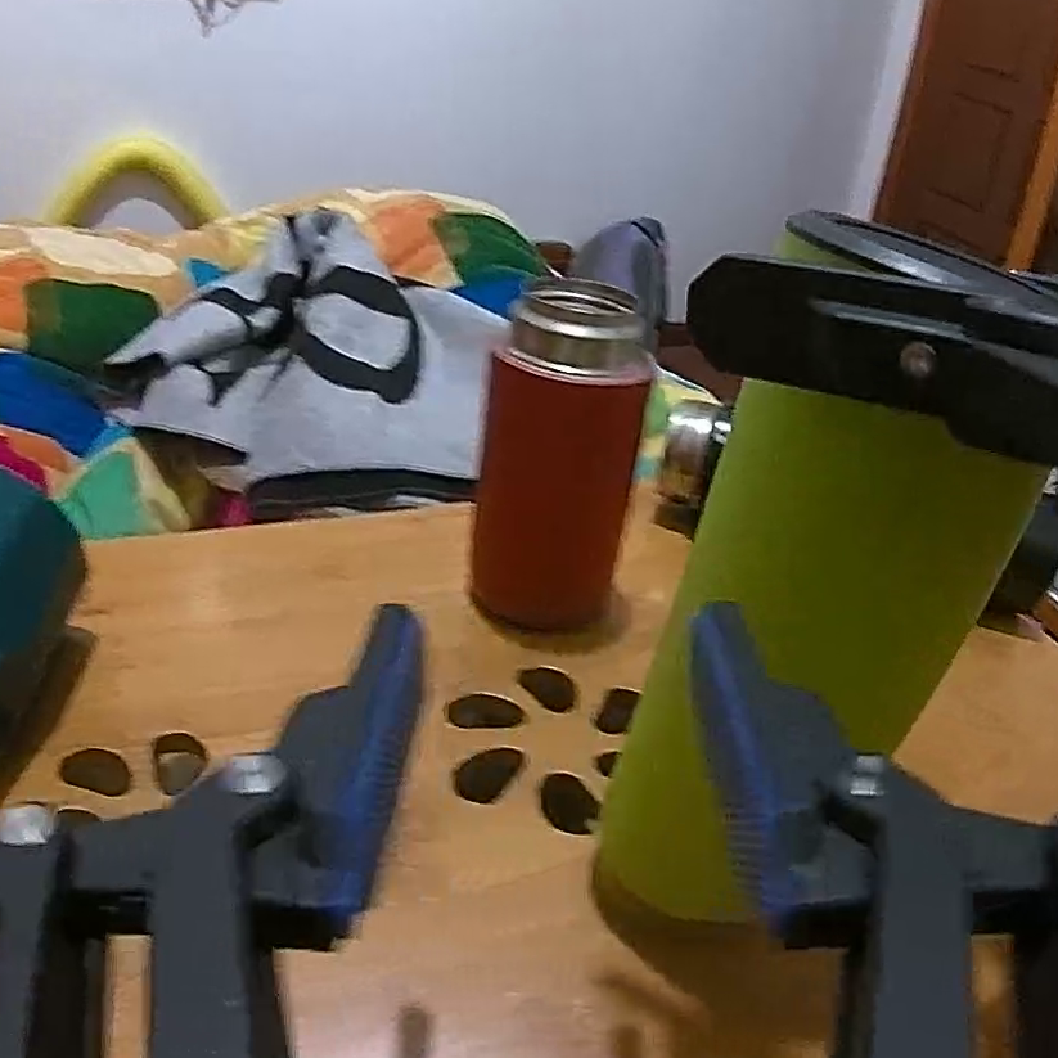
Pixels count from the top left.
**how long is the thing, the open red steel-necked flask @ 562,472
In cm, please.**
13.8

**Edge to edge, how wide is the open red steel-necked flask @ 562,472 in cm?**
5.7

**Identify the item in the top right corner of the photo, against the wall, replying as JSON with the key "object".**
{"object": "brown wooden door"}

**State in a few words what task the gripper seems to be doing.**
Reaching toward bottles on a table

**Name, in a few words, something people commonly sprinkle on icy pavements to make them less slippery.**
Rock salt or grit

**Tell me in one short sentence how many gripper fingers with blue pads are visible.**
There are two gripper fingers with blue pads.

